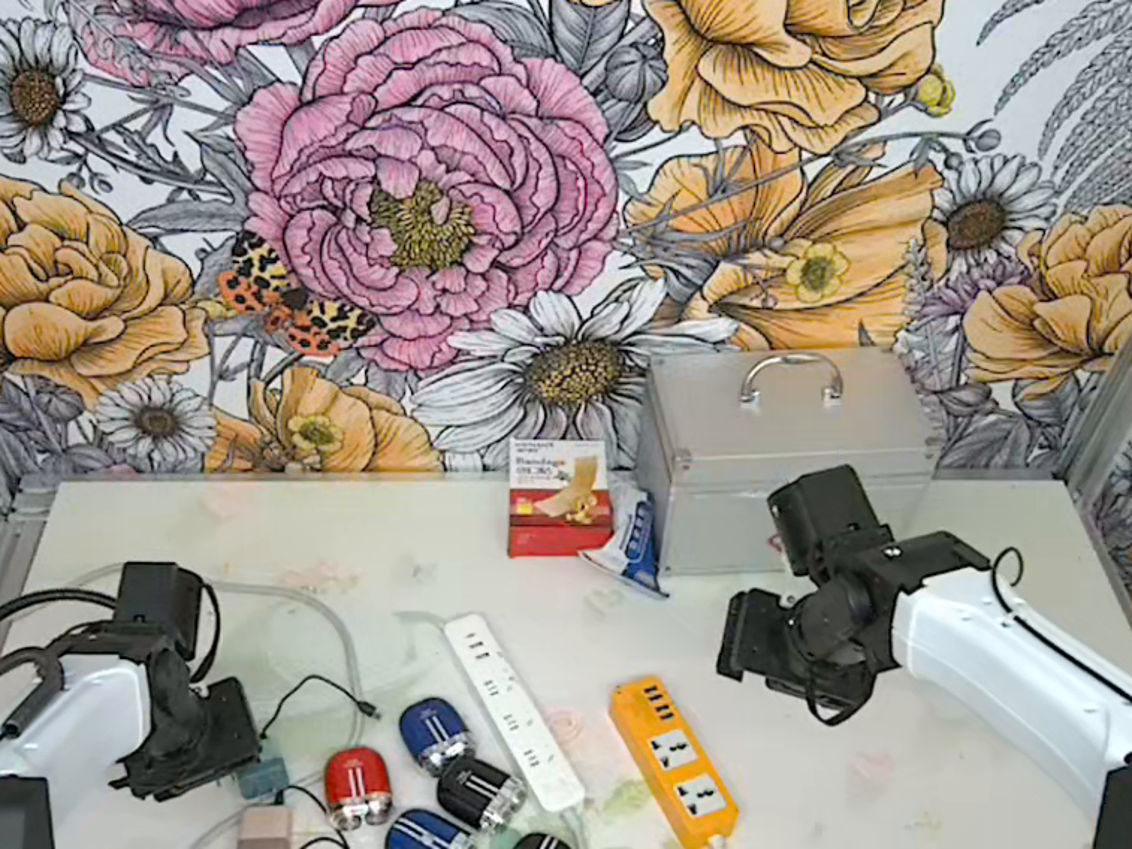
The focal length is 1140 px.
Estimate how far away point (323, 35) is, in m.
0.914
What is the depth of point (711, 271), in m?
1.076
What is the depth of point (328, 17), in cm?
90.1
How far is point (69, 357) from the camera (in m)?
1.159
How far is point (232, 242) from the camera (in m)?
1.054
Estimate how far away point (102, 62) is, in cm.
92.2
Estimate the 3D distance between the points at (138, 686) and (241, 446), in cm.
60.9
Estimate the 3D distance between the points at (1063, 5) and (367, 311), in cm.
64.2
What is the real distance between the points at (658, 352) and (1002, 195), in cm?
33.6
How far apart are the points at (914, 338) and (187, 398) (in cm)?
74.8
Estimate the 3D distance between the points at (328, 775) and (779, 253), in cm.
63.3
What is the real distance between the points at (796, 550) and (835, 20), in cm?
44.5
